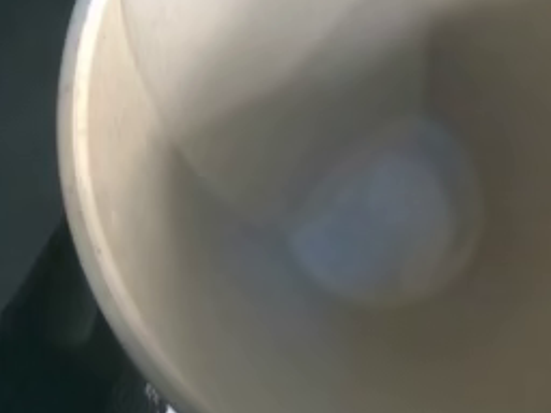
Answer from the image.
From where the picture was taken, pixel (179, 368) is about 66 mm away.
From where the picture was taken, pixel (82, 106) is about 69 mm away.
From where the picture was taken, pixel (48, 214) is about 238 mm away.
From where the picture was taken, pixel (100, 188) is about 70 mm away.
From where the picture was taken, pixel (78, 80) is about 69 mm away.
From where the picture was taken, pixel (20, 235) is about 239 mm away.
